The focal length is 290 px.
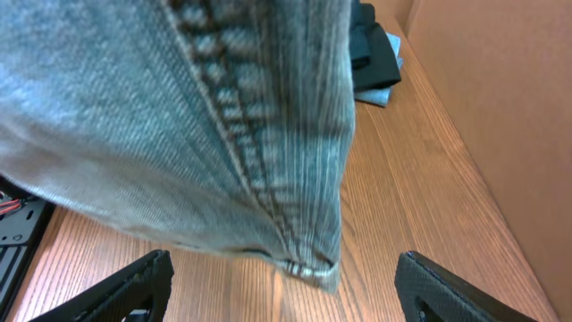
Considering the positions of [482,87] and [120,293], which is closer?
[120,293]

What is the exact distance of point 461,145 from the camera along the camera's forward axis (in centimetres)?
57.2

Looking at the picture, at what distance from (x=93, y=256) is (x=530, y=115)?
0.68 metres

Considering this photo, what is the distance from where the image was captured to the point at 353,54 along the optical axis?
571 millimetres

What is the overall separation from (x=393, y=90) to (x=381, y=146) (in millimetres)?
174

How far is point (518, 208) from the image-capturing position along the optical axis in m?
0.45

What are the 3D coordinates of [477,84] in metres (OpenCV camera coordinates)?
(0.359, -0.139, 0.531)

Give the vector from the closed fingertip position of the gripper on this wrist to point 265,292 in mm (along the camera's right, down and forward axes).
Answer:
(-25, 153, 312)

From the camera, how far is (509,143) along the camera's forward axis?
1.523 feet

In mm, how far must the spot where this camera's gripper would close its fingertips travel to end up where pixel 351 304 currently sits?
360

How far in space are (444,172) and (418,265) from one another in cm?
52.3

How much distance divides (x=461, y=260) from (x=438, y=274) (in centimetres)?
45.1

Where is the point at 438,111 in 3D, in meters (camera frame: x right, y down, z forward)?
(0.336, -0.105, 0.626)

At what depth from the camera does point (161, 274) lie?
88mm

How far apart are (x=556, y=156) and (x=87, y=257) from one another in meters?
0.68

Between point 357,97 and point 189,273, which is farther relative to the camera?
point 357,97

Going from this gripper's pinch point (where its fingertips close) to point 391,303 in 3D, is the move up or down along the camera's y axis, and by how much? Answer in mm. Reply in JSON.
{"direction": "down", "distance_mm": 166}

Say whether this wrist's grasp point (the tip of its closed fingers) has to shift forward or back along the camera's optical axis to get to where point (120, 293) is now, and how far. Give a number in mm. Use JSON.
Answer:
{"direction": "back", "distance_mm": 28}

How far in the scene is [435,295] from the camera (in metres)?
0.07

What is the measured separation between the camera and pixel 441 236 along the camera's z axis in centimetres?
46.1

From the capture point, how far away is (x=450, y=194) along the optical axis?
507 mm

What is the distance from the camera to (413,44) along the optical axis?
764mm

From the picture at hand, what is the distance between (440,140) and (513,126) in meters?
0.13

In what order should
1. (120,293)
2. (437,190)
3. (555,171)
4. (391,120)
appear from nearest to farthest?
(120,293) < (555,171) < (437,190) < (391,120)

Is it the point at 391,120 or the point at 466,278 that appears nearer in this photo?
the point at 466,278

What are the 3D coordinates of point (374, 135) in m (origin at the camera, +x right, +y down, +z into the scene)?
(0.181, -0.048, 0.582)

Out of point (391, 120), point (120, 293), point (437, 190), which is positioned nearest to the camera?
point (120, 293)
